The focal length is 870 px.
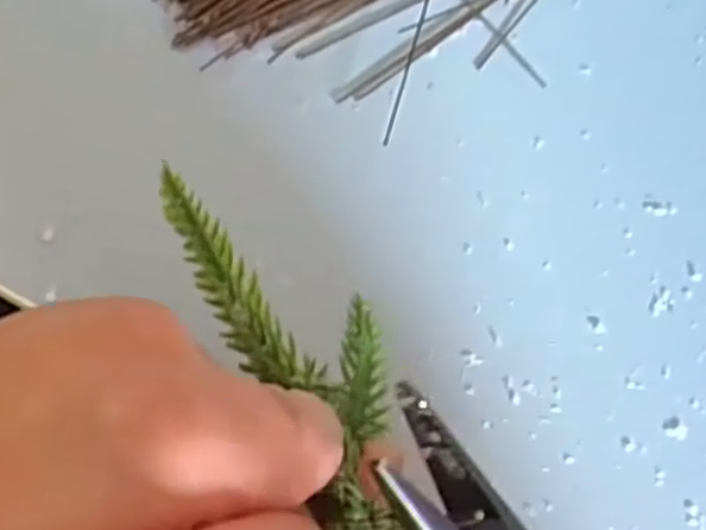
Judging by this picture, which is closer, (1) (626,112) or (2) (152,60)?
(2) (152,60)

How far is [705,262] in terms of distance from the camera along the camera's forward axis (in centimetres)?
26.9

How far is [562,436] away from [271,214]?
0.330ft

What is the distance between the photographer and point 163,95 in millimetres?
219

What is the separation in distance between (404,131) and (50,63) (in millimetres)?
93

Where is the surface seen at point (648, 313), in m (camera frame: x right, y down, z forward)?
(0.080, 0.015, 0.262)

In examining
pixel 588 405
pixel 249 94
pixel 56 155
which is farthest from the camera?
pixel 588 405

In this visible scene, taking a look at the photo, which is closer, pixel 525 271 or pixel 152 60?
pixel 152 60

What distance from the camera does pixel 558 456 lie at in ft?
0.814

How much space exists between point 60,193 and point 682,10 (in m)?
0.183

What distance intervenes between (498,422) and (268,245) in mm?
79

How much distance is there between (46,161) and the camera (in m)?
0.207

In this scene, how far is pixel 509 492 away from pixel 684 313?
72 mm

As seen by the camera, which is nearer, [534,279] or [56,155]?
[56,155]

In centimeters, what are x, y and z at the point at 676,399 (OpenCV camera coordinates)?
(8.8, 3.9, 26.1)

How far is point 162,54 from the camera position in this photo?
0.722 feet

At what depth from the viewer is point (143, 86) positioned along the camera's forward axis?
0.713ft

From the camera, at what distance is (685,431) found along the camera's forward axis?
0.260 meters

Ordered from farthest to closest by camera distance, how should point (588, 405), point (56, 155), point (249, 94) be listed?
point (588, 405) > point (249, 94) > point (56, 155)

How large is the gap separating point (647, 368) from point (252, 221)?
0.390 feet

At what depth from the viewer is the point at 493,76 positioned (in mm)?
253

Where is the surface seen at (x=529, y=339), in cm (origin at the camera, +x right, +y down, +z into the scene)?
(4.6, 2.1, 24.8)

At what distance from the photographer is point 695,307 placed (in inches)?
10.49
